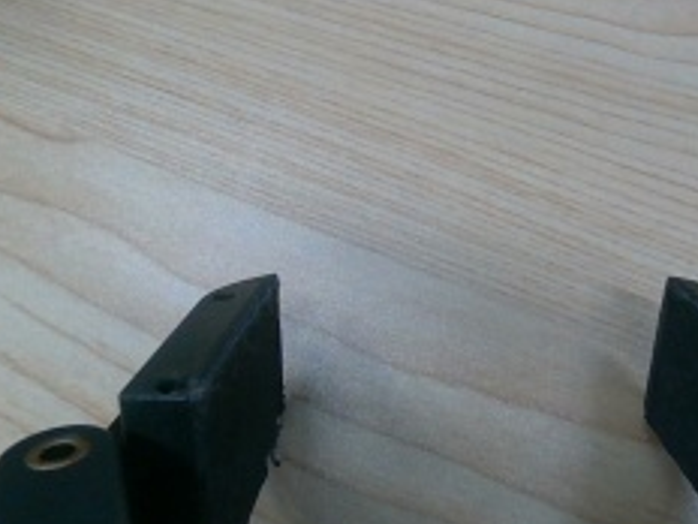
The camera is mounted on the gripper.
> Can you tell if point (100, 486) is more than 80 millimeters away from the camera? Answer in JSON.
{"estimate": false}
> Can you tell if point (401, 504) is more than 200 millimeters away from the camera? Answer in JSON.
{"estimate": false}
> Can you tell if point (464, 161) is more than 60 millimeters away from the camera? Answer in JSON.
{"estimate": true}
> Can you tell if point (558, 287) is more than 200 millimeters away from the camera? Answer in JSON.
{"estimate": false}
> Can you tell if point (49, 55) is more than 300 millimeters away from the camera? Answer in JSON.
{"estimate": false}
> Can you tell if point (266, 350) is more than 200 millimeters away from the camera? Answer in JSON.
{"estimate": false}
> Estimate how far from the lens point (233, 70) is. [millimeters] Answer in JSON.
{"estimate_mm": 151}
